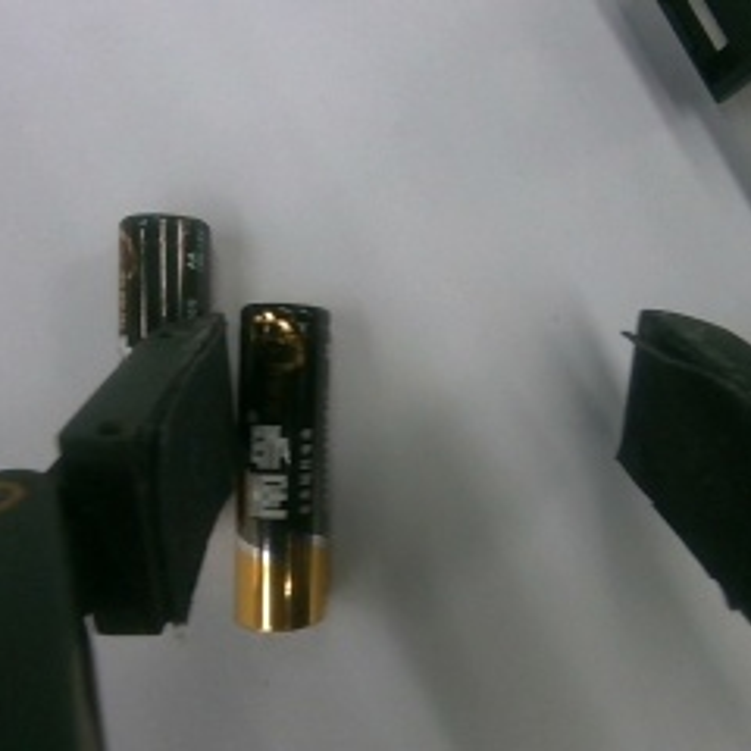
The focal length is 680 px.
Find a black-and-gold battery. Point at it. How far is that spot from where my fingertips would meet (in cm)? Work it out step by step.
Where the fingertips would meet: pixel (434, 414), depth ≈ 11.2 cm
Black-and-gold battery: pixel (283, 555), depth ≈ 10.2 cm
Forward = object depth - fingertip depth = 10.2 - 11.2 = -1.0 cm
Right of the fingertips ≈ -2.3 cm
Down from the fingertips ≈ 2.0 cm
Distance = sqrt(forward^2 + right^2 + down^2) = sqrt((-1.0)^2 + (-2.3)^2 + 2.0^2) = 3.2 cm
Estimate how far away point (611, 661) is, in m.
0.112
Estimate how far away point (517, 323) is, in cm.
11.3
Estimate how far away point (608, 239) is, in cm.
11.3
